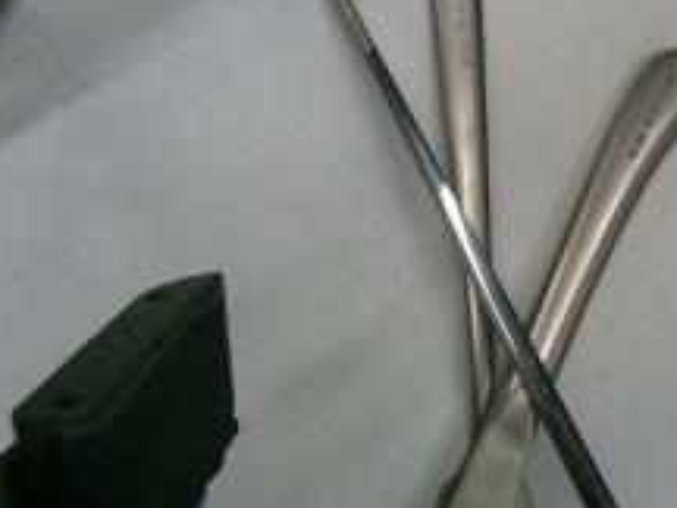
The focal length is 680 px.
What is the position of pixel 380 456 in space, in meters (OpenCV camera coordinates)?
(0.010, 0.046, 0.154)

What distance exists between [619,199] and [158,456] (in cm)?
13.3

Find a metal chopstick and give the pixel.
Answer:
(468, 246)

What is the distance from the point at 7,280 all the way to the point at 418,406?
0.308ft

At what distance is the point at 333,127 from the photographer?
0.168m

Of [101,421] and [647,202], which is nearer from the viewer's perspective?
[101,421]

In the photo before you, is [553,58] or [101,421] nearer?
[101,421]

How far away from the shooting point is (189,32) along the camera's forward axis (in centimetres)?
16.9

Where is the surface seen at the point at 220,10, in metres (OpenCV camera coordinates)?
(-0.028, -0.059, 0.171)

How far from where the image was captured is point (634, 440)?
0.517 ft

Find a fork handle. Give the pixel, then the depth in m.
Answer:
(462, 76), 0.171 m

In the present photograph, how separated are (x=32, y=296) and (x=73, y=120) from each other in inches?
1.60

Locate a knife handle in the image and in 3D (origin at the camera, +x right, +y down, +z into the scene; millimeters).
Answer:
(622,186), at (73, -17, 168)

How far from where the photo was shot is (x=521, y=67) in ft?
0.571

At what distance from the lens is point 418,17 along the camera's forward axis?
175 mm

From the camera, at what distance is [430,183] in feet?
0.546

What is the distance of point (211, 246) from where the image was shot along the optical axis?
0.160m

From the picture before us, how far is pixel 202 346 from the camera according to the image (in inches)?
3.50

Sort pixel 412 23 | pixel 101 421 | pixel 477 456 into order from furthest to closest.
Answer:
pixel 412 23 → pixel 477 456 → pixel 101 421

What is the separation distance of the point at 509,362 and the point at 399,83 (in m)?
0.074
